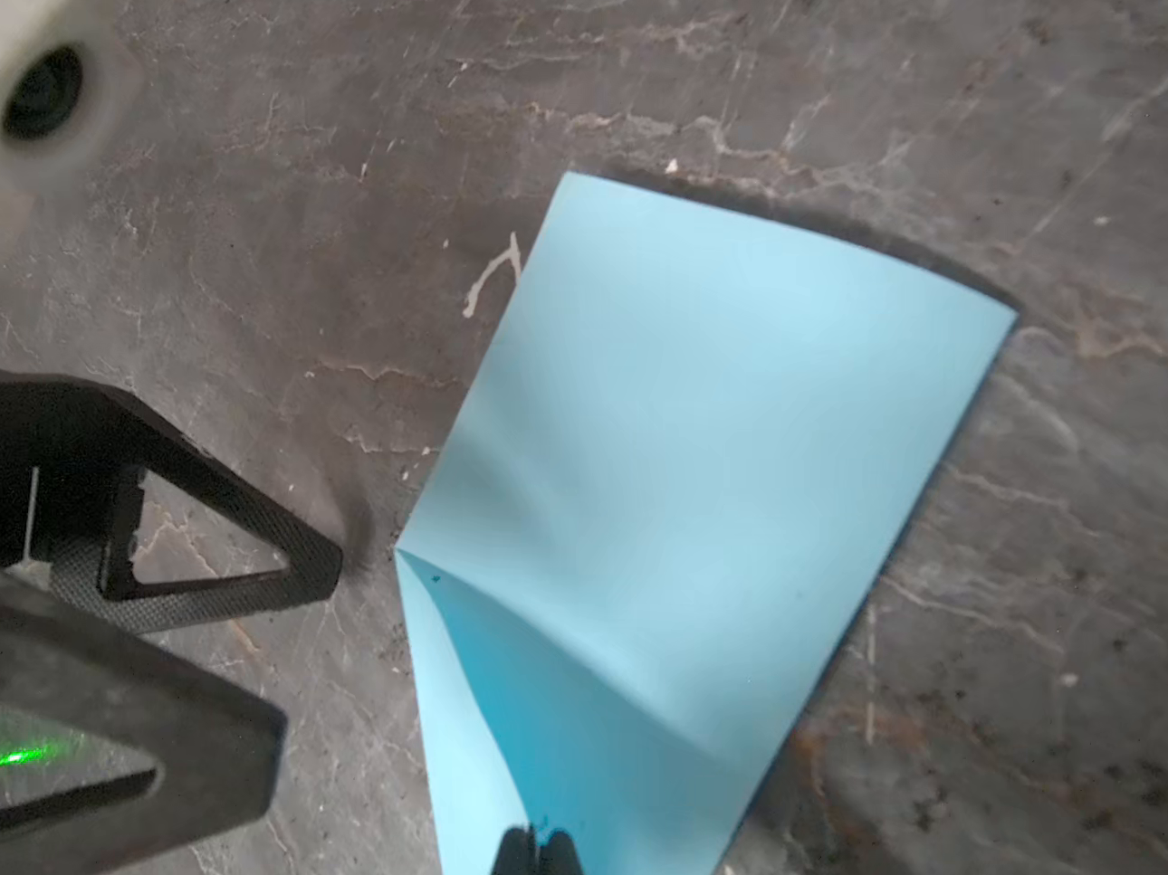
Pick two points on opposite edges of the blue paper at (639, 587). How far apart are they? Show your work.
True span ≈ 10.8 cm
Opposite edges: (423, 491), (822, 670)
Span in pixels = sqrt((822 - 423)^2 + (670 - 491)^2) = 437 px
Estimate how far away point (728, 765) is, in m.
0.122
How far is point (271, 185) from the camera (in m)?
0.238
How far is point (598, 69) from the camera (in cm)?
16.4
